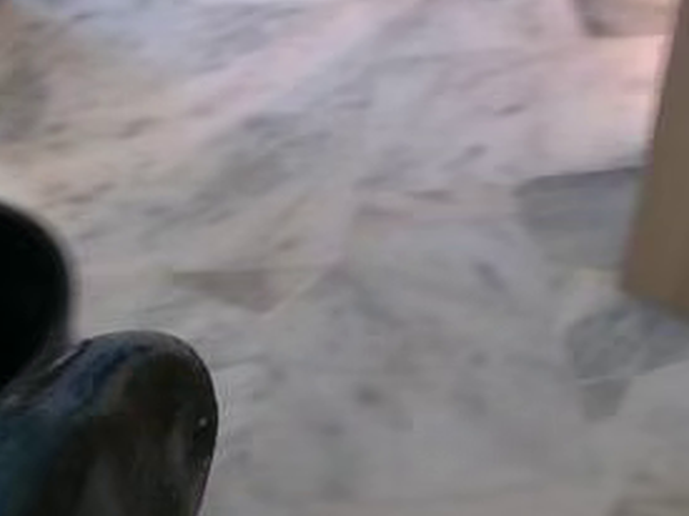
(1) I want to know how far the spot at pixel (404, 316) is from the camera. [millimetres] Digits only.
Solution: 1131
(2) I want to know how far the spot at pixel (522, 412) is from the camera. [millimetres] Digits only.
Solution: 1013
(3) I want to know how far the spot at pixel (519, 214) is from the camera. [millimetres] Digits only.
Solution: 1253
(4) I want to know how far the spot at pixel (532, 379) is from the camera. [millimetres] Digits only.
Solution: 1048
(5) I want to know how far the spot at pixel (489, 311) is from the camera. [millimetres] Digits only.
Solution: 1126
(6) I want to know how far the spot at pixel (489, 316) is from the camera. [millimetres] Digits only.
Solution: 1123
